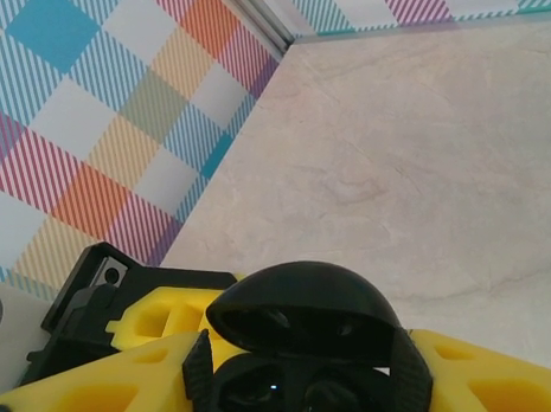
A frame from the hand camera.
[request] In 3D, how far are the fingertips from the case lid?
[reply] 0.4 inches
